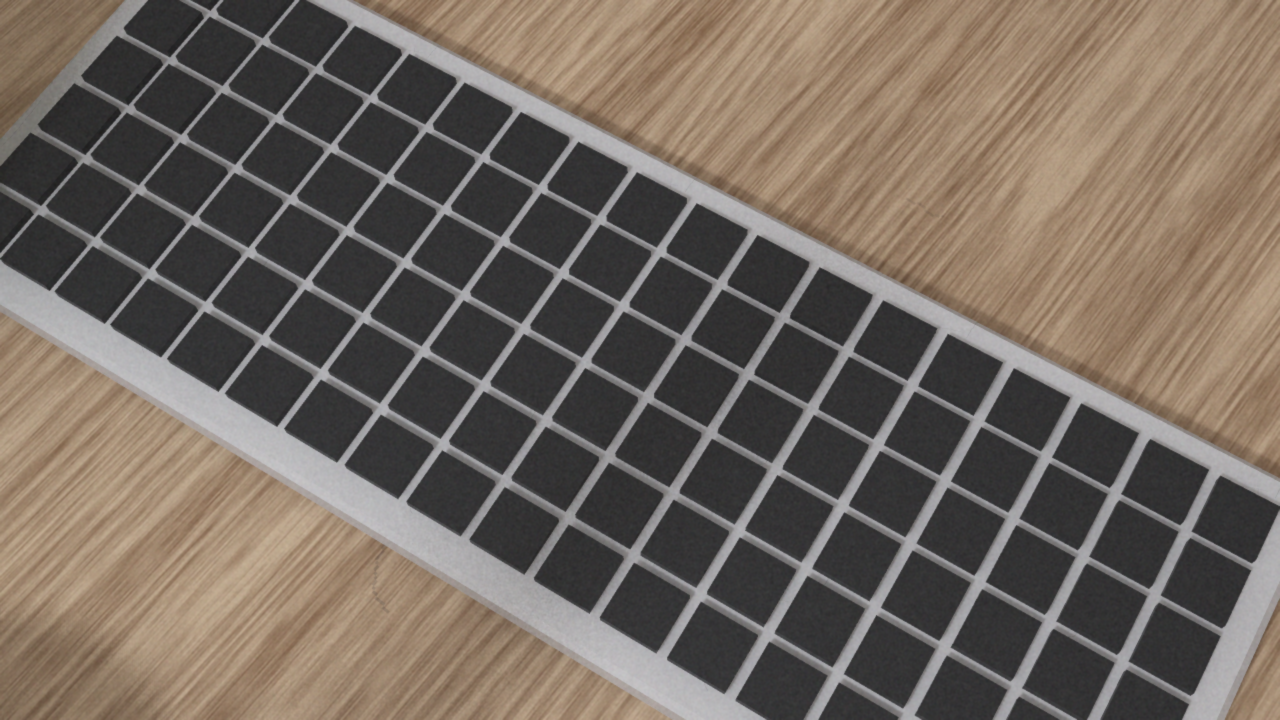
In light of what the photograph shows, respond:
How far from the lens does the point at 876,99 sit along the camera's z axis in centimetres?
45.6

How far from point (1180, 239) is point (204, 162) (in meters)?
0.272

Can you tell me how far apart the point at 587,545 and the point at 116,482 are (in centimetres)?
12.8

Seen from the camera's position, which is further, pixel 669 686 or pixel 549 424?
pixel 549 424

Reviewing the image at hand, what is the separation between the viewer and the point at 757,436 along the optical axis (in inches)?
15.55

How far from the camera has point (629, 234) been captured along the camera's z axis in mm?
422

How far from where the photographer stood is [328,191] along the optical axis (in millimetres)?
426

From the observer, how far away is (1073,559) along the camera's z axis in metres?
0.381

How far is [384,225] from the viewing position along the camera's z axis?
421 millimetres

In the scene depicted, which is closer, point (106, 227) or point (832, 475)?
point (832, 475)

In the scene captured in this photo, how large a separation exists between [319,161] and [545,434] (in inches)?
4.15

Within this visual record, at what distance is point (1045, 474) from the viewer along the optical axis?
390mm

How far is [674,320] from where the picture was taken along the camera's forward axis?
16.08 inches

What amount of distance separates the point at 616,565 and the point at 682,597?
0.018m

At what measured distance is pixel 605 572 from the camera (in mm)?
381

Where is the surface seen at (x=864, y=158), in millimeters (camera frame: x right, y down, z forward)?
(65, -58, 448)

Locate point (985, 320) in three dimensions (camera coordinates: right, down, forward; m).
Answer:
(0.095, -0.011, 0.426)

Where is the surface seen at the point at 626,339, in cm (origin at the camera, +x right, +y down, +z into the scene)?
(-0.4, -0.5, 40.6)

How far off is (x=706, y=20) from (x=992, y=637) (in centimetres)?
20.4

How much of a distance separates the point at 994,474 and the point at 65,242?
0.831 feet
